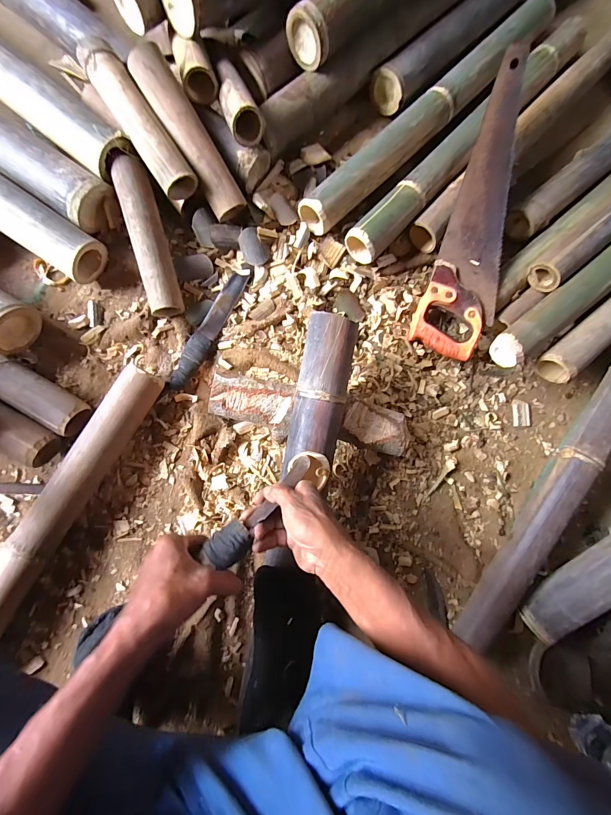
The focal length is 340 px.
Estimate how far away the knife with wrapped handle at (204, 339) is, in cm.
58.4
